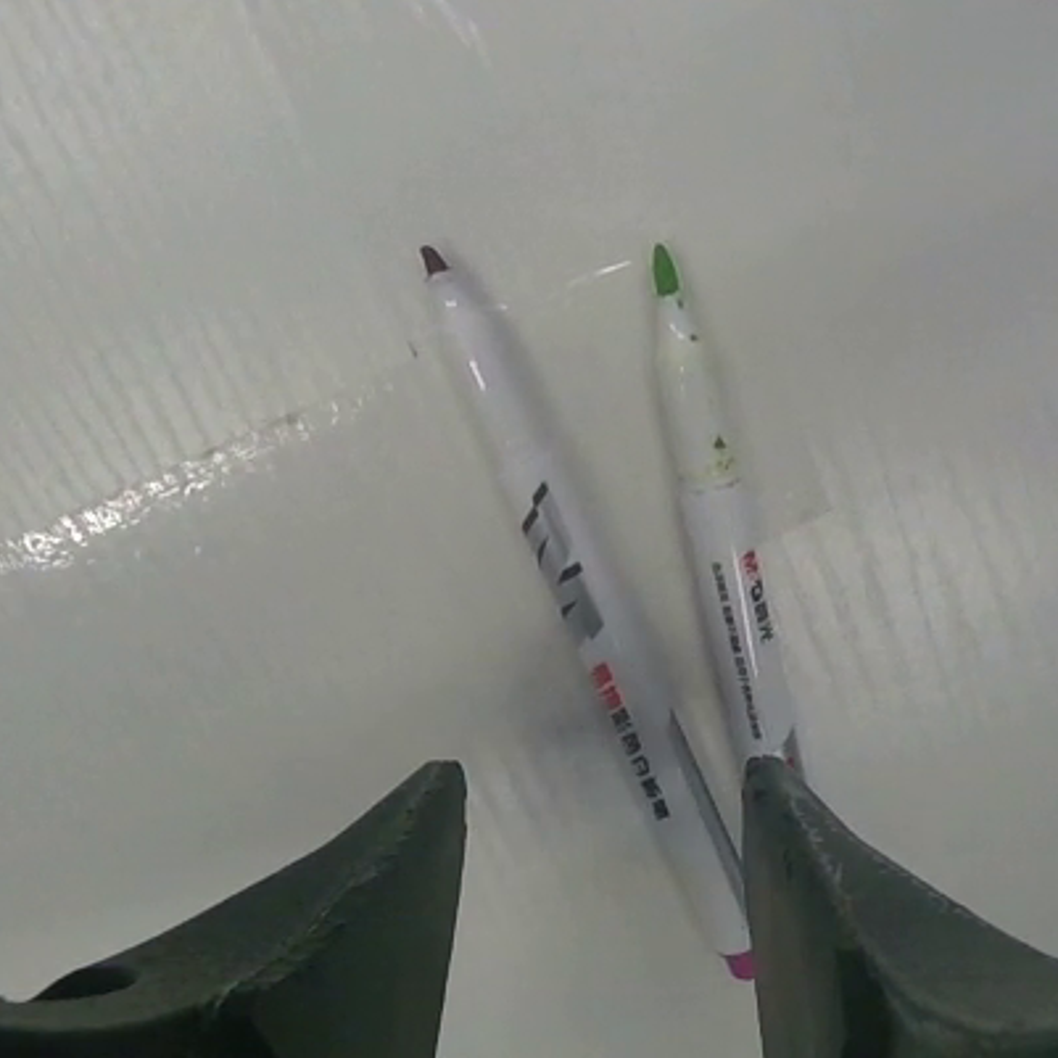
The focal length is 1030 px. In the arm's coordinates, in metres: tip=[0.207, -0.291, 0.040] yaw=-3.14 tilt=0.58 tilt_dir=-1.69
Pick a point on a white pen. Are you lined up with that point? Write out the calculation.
White pen: pixel (613, 639)
Spot straight below the gripper: (597, 719)
Gap right in the image ~ 0.003 m
Gap up in the image ~ 0.014 m
Image right, in the arm's axes = (cos(yaw), sin(yaw)) = (cos(-3.14), sin(-3.14)) = (-1.000, -0.002)
Image up, in the arm's axes = (-sin(yaw), cos(yaw)) = (0.002, -1.000)
Move = gap right * image right + gap up * image up = 0.003 * (-1.000, -0.002) + 0.014 * (0.002, -1.000) = (-0.003, -0.014) m
Goal = tip + move = (0.207, -0.291) + (-0.003, -0.014) = (0.204, -0.305) m
Distance to move = sqrt((-0.003)**2 + (-0.014)**2) = 0.014 m
Lined up (within 0.02 m)? 0.014 < 0.02, so yes
